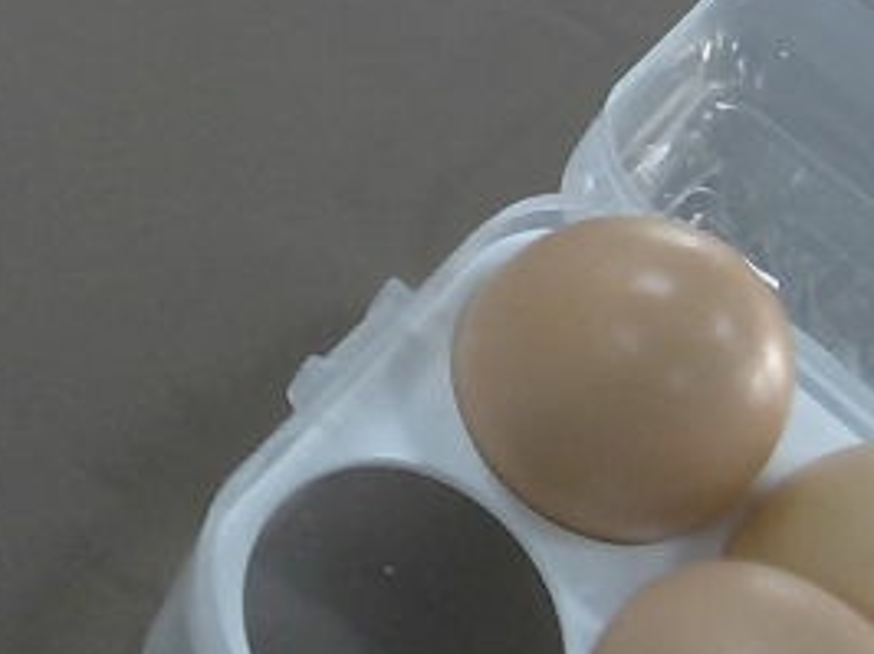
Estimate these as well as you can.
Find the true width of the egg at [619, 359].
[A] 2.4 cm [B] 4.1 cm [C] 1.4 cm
B
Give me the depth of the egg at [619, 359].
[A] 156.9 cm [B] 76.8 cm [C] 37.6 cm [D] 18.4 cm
D
